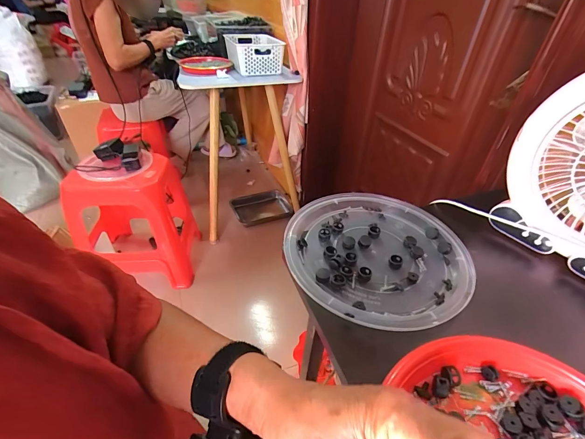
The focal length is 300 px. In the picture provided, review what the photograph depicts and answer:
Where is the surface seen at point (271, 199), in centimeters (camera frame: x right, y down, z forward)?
(-12.2, -11.4, 176.0)

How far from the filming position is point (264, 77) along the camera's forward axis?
49.60 inches

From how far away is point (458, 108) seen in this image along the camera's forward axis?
2.850 ft

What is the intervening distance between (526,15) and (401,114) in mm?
432

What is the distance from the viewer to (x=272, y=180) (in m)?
1.94

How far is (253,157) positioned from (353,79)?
0.91m

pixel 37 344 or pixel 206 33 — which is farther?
pixel 206 33

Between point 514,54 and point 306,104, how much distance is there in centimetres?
74.2

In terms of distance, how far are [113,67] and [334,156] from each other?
3.376 ft

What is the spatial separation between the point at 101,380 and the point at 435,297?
0.33 metres

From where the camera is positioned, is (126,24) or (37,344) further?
(126,24)

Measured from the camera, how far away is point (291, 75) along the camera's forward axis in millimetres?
1246

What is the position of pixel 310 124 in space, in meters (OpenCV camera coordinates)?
(0.087, -0.446, 1.420)

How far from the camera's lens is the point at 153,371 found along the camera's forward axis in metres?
0.26

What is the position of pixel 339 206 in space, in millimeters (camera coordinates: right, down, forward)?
(76, -20, 476)

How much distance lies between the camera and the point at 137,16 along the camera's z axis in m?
2.29

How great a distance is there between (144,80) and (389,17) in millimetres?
1034

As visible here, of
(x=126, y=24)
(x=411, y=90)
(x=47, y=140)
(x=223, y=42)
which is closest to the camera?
(x=411, y=90)

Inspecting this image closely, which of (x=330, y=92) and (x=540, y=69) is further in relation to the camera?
(x=330, y=92)

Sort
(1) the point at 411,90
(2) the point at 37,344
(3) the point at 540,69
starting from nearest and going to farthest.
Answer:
(2) the point at 37,344 → (3) the point at 540,69 → (1) the point at 411,90

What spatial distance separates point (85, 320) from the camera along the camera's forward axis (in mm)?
217

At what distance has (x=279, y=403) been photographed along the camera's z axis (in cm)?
17.8

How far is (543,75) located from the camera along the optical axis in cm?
51.1
